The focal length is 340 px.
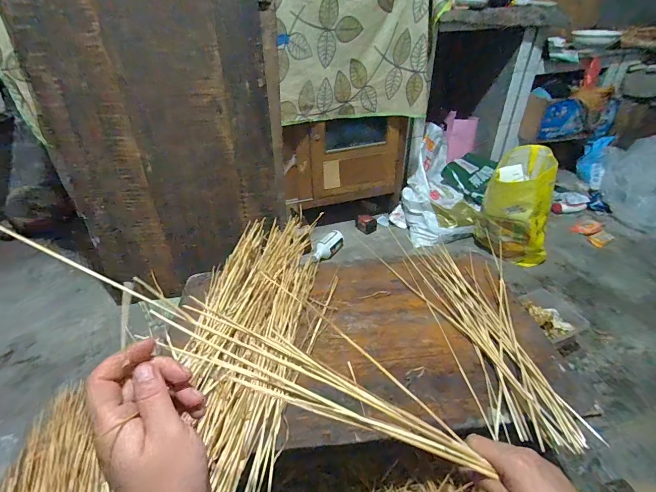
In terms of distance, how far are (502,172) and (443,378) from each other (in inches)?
33.71

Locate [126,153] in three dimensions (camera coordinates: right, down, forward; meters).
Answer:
(-0.588, -0.270, 0.990)

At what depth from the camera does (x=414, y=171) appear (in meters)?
1.648

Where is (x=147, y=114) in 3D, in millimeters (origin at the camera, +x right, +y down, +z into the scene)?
(-509, -371, 957)

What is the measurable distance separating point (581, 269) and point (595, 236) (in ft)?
1.027

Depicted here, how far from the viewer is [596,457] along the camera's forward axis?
792mm

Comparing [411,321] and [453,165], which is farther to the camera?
[453,165]

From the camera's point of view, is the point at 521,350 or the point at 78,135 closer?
the point at 521,350

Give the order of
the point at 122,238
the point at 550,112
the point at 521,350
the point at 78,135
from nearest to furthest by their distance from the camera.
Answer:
the point at 521,350 < the point at 78,135 < the point at 122,238 < the point at 550,112

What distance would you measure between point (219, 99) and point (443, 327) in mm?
853

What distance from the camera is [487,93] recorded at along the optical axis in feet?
5.560

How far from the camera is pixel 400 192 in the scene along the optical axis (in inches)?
62.79

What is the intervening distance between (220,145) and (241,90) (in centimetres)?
17.0

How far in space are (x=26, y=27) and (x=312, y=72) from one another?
2.583ft

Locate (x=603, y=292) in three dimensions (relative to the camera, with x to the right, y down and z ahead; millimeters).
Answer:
(1036, 174, 1272)

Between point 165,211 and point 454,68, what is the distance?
1528mm

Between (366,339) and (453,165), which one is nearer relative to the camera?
(366,339)

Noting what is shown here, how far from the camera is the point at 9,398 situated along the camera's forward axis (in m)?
0.941

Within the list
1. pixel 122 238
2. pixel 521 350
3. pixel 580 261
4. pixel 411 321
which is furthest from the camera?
pixel 580 261

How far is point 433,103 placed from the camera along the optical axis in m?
1.845

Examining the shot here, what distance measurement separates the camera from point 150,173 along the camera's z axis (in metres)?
1.028

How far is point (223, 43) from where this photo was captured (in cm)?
90.2

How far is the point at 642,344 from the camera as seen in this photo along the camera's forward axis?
1.078m
